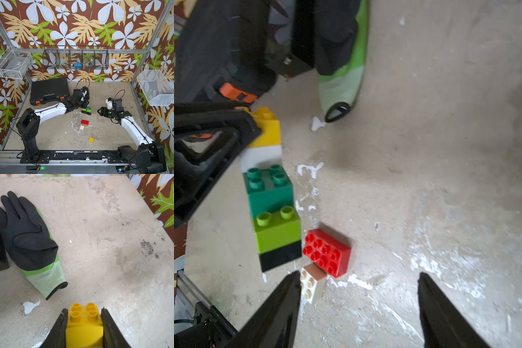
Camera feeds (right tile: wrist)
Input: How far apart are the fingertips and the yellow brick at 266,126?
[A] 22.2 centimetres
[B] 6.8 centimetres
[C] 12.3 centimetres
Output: C
